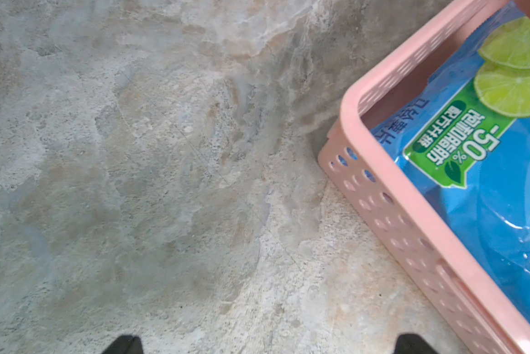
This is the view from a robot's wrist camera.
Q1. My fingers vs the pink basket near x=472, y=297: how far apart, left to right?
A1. 88 mm to the right

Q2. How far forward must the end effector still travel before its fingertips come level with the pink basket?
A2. 34 mm

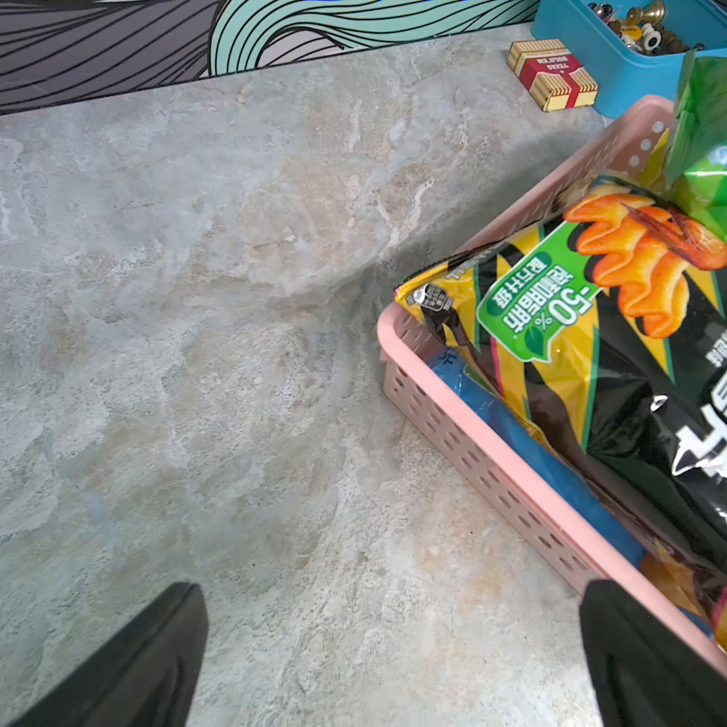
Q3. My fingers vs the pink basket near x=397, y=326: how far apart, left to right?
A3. 3 mm to the right

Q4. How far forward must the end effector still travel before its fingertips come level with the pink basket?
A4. 145 mm

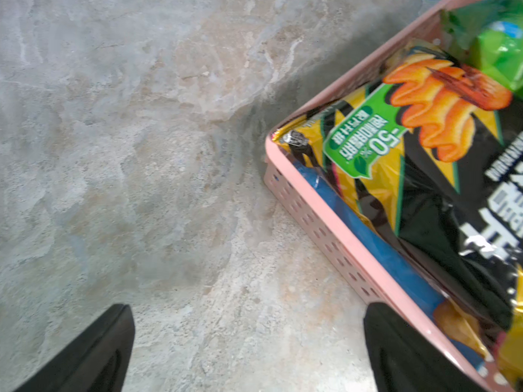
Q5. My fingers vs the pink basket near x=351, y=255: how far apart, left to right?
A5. 70 mm to the right

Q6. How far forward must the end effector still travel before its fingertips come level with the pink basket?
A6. 68 mm

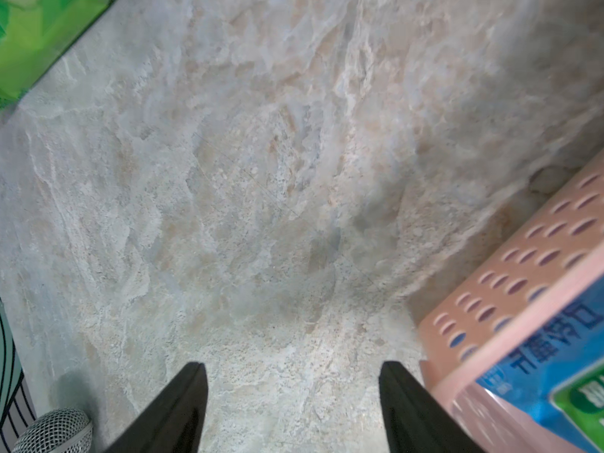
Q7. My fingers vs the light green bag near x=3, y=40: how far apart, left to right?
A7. 233 mm to the left

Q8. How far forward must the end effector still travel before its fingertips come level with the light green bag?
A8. 186 mm

